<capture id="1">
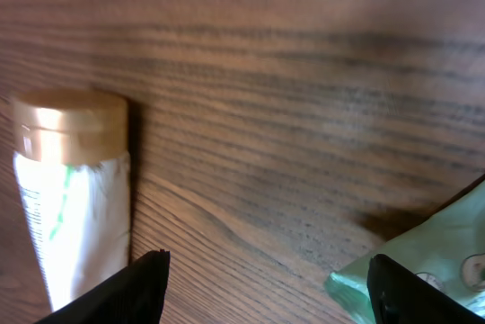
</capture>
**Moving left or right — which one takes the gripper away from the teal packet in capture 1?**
Left.

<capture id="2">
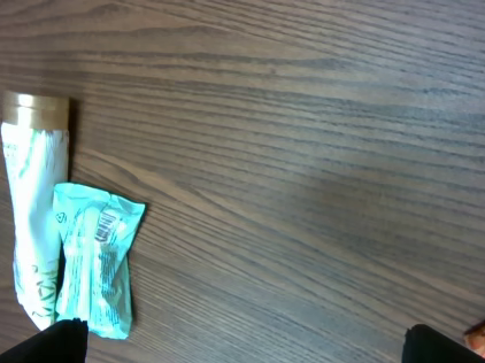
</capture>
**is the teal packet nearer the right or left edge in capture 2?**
Left.

